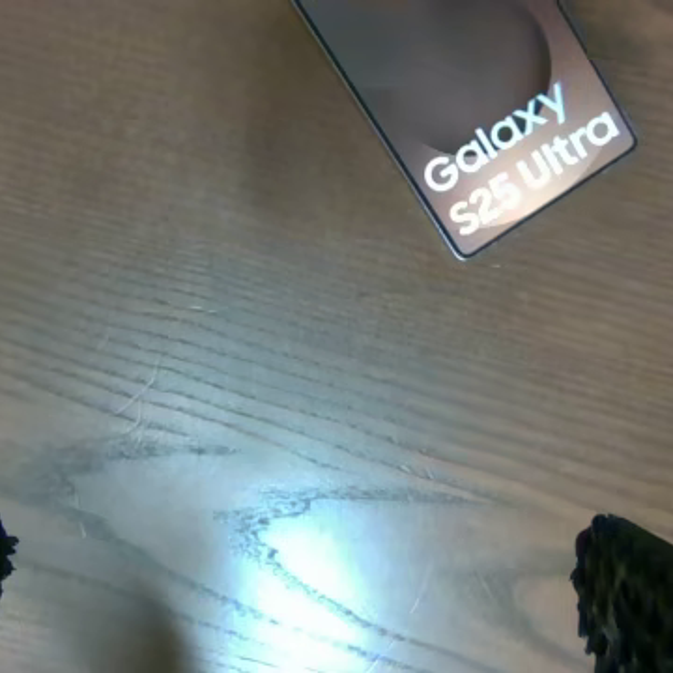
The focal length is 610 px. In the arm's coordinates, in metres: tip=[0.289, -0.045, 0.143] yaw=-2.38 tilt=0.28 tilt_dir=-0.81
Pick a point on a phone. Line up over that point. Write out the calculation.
Phone: pixel (477, 85)
Where the gripper would land: (291, 355)
Error right in the image ≈ 0.068 m
Error up in the image ≈ 0.103 m
Image right, in the arm's axes = (cos(yaw), sin(yaw)) = (cos(-2.38), sin(-2.38)) = (-0.724, -0.690)
Image up, in the arm's axes = (-sin(yaw), cos(yaw)) = (0.690, -0.724)
Move = error right × image right + error up × image up = 0.068 × (-0.724, -0.690) + 0.103 × (0.690, -0.724) = (0.022, -0.121) m
Target = tip + move = (0.289, -0.045) + (0.022, -0.121) = (0.311, -0.166) m
Length of the move = √(0.022² + (-0.121)²) = 0.123 m
Lined up before the move (within 0.02 m)? 0.123 ≥ 0.02, so no
